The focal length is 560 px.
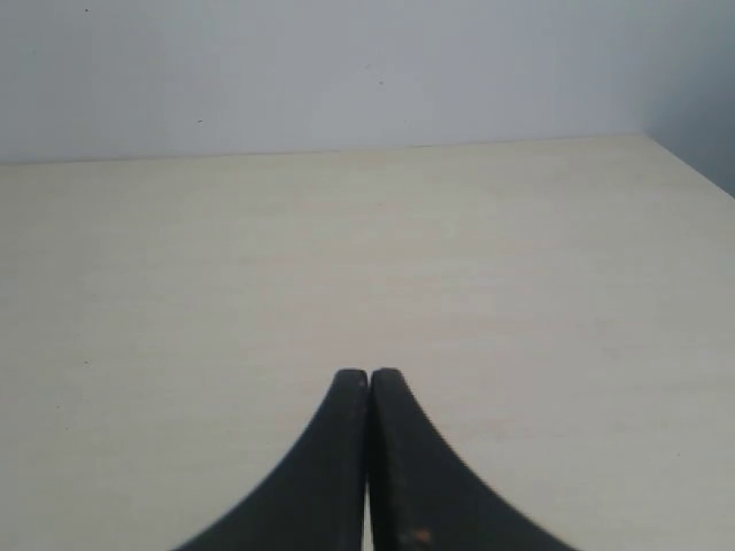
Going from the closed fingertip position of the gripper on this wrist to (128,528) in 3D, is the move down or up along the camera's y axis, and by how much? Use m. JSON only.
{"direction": "down", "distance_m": 0.103}

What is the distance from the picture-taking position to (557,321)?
40.1 centimetres

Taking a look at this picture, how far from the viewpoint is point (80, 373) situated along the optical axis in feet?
1.198

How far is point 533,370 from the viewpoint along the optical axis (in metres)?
0.362

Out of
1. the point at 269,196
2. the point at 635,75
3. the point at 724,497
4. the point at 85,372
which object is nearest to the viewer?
the point at 724,497

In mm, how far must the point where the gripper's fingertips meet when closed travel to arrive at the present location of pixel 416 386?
238

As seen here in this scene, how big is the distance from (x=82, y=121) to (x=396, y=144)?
354mm

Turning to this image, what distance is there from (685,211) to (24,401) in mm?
550

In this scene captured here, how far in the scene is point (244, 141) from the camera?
2.164ft

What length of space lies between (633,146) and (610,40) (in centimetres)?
12.3

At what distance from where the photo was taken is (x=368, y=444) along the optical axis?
100 mm

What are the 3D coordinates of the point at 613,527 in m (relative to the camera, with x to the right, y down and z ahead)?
(0.120, 0.133, 0.276)

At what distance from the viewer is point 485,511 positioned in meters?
0.069

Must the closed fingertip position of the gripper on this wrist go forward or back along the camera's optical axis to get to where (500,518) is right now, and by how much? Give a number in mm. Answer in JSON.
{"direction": "back", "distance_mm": 53}

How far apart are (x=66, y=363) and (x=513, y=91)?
20.38 inches

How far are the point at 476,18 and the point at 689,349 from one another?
388 mm

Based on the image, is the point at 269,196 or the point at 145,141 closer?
the point at 269,196

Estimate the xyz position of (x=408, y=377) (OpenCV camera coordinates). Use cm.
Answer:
(2.7, 7.8, 35.8)

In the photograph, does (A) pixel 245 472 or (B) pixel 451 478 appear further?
(A) pixel 245 472

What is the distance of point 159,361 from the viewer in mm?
375

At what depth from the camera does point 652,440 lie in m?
0.318

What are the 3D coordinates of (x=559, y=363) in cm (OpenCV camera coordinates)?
(12.5, 7.1, 36.7)

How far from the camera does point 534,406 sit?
0.337m

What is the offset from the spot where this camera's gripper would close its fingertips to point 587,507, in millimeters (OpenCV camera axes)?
(111, 95, 165)

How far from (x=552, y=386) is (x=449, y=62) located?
39.5 centimetres

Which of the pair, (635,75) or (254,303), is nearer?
(254,303)

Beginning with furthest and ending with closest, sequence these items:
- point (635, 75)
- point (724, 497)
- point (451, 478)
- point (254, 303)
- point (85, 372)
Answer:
1. point (635, 75)
2. point (254, 303)
3. point (85, 372)
4. point (724, 497)
5. point (451, 478)
